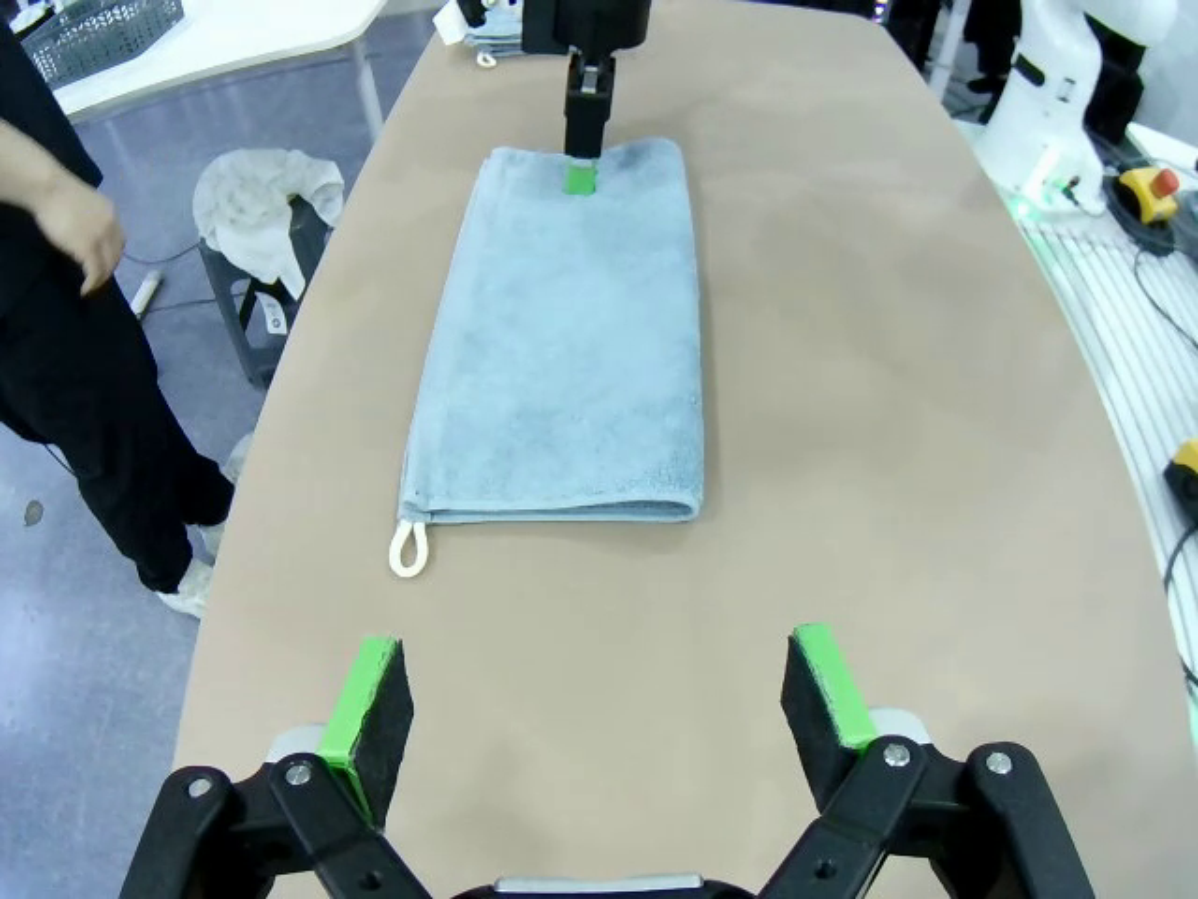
Question: how wide would u say the towel is
Answer: 0.178 metres

Question: Please report the distance between the lens and the towel.
Answer: 0.433 metres

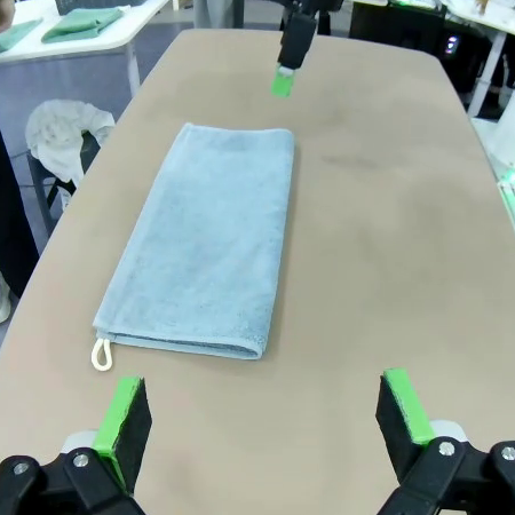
Question: Please report the distance between the lens and the towel.
Answer: 0.455 metres

